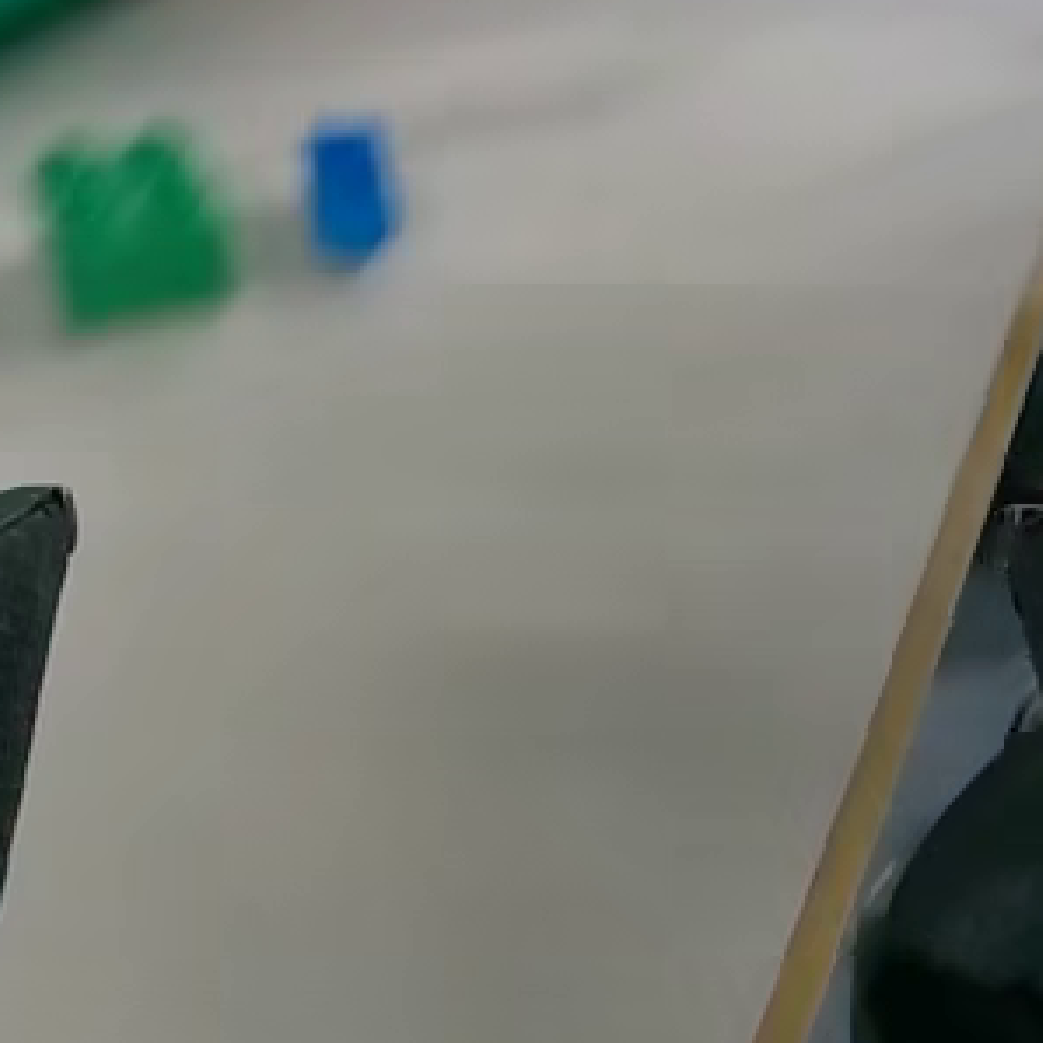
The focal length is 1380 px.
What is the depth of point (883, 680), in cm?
18.5
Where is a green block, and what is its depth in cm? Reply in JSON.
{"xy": [138, 232], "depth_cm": 23.8}
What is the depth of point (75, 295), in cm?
24.2
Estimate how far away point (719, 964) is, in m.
0.154
